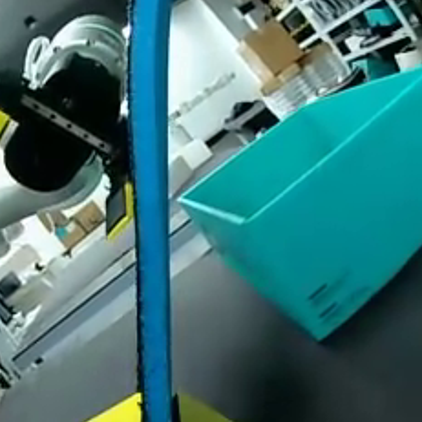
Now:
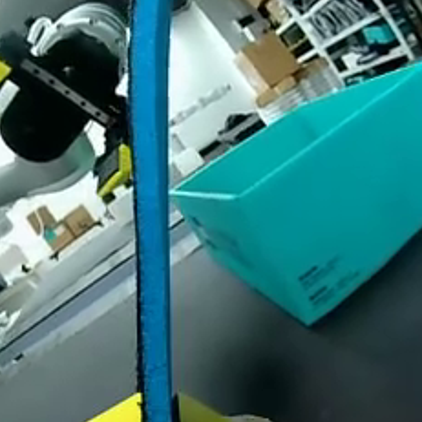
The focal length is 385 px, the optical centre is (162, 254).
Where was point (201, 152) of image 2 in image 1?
[208, 142]
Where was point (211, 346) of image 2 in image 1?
[225, 357]
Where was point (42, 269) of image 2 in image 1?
[56, 267]
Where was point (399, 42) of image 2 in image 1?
[401, 24]
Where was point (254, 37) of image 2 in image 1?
[256, 24]
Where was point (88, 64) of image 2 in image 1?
[87, 95]
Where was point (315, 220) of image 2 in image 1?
[323, 238]
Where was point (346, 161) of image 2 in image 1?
[353, 177]
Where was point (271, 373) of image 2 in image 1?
[283, 388]
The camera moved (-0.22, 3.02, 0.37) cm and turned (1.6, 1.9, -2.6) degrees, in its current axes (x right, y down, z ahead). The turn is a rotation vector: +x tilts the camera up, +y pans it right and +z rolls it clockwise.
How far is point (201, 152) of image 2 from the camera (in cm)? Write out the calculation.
Same point in image 1: (208, 142)
Lens distortion: too large to triangulate
Depth: about 438.9 cm
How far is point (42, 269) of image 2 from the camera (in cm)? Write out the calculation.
Same point in image 1: (56, 267)
Lens distortion: small
Without the rotation = (56, 267) rotated by (-1.6, -1.9, 2.6) degrees = (41, 273)
Parallax in y = 273 - 269 = 4 px, too small to triangulate
Depth: about 441.5 cm
